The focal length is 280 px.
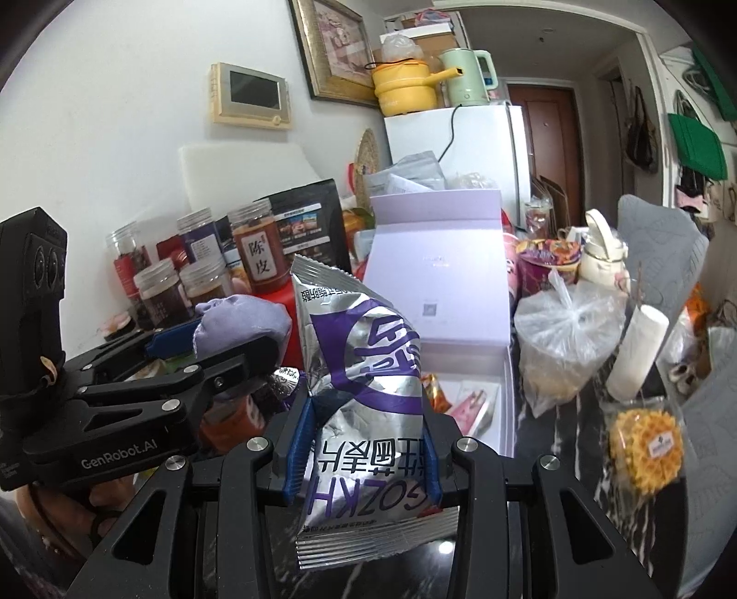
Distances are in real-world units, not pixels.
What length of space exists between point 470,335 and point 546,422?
15.4 centimetres

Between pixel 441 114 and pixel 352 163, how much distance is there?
0.37 meters

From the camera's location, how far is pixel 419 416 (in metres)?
0.09

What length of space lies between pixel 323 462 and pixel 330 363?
0.04 meters

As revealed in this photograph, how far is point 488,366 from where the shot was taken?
1.161 feet

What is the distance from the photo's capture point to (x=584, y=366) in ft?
0.78

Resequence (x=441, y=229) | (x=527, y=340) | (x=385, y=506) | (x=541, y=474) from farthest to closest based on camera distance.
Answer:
(x=441, y=229) → (x=527, y=340) → (x=385, y=506) → (x=541, y=474)

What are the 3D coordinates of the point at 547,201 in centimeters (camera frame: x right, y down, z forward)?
(51.9, -31.8, 62.8)

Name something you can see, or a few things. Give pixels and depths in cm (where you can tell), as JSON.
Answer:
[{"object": "pouch", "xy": [238, 323], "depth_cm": 13.8}, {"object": "white roll", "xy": [635, 351]}, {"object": "knotted plastic bag", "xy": [562, 337], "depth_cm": 26.4}, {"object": "white fridge", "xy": [478, 153], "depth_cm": 81.6}]

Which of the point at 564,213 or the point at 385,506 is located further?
the point at 564,213

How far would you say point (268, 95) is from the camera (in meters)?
0.49

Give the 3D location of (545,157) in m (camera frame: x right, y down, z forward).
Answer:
(2.334, -2.013, 2.660)

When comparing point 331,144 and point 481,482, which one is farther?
point 331,144

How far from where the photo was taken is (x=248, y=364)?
12.5cm

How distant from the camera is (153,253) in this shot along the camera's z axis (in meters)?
0.36

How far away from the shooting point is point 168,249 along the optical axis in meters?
0.38

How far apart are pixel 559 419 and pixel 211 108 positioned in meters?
0.77

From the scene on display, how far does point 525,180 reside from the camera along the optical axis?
804 mm
